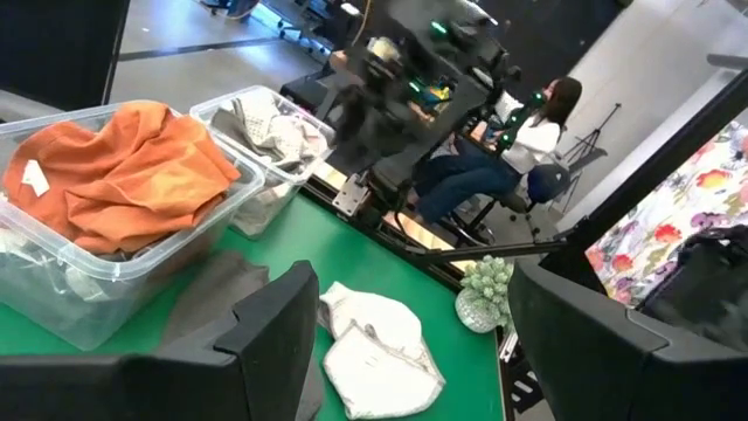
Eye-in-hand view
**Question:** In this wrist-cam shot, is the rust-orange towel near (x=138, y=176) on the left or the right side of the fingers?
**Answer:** Left.

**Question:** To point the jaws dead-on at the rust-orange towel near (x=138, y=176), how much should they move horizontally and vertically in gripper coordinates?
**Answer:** 26 cm to the left; 4 cm down.

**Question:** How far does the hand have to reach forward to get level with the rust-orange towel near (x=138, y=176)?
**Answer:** 28 cm.

